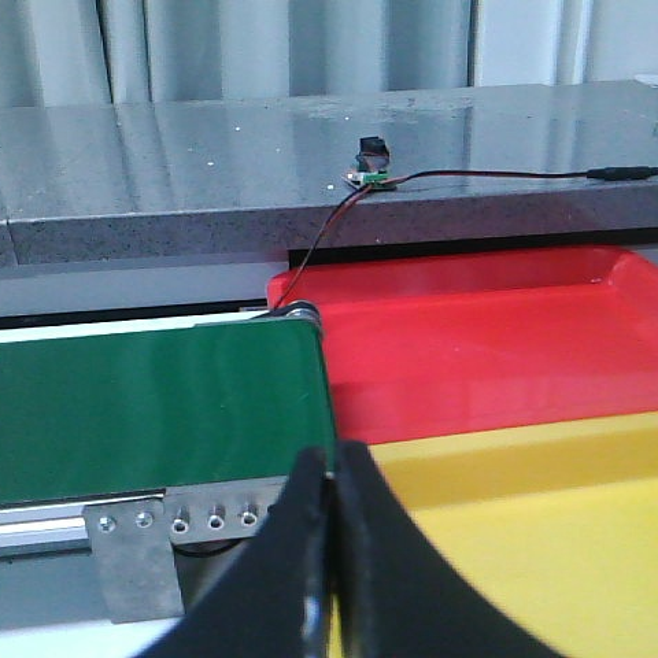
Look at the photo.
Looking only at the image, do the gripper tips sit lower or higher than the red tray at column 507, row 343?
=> lower
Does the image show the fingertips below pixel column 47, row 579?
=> no
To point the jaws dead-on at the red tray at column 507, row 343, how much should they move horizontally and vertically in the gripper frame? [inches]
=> right: 5.3 in, down: 5.3 in
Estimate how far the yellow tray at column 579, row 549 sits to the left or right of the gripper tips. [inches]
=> right: 4.7 in
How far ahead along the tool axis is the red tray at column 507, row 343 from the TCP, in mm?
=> approximately 388 mm
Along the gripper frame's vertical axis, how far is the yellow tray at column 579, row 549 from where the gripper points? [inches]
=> down: 6.2 in
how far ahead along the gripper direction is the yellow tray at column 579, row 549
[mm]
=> approximately 177 mm
